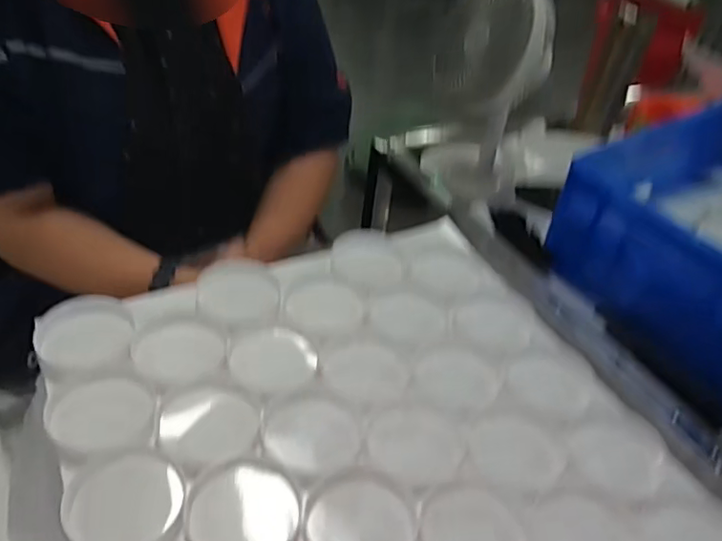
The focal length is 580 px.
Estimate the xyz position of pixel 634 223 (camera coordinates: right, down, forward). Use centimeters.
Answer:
(29.2, -4.9, 62.8)

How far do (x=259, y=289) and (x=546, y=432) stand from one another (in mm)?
284

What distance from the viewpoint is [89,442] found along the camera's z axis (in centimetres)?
41.6

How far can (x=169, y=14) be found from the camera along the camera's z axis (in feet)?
1.969

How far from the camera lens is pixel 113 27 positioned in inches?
22.72

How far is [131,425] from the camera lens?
43.2cm

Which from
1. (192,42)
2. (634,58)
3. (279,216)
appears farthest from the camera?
(634,58)

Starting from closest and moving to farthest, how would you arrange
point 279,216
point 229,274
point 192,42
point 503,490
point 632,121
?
point 503,490
point 229,274
point 192,42
point 279,216
point 632,121

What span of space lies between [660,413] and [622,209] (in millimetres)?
220

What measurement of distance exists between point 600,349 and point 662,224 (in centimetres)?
14.4

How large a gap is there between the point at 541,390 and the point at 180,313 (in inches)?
12.86

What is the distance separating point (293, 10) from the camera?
691 mm

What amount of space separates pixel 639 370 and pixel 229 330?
39.9 centimetres

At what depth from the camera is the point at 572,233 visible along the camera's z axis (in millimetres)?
693

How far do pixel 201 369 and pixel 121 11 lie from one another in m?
0.360

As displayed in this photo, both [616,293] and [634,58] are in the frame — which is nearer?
[616,293]

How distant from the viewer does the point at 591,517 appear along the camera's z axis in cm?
41.7

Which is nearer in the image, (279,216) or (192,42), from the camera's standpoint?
(192,42)

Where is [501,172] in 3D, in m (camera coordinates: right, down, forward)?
(0.210, -0.145, 0.879)

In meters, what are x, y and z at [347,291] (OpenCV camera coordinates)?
(-0.014, 0.021, 0.567)

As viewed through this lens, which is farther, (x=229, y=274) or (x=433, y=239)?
(x=433, y=239)

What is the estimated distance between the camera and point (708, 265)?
57.1cm

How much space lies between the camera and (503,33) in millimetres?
692
